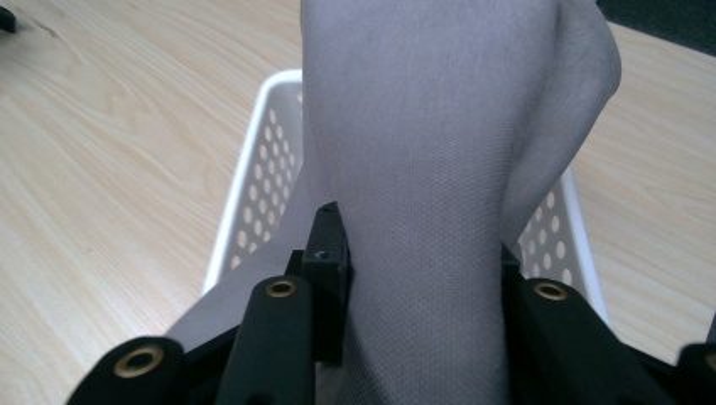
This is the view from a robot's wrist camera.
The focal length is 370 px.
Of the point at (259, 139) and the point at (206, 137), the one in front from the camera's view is the point at (259, 139).
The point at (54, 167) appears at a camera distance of 300 millimeters.
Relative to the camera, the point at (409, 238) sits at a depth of 73 millimeters.
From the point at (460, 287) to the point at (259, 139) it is 170 millimeters.
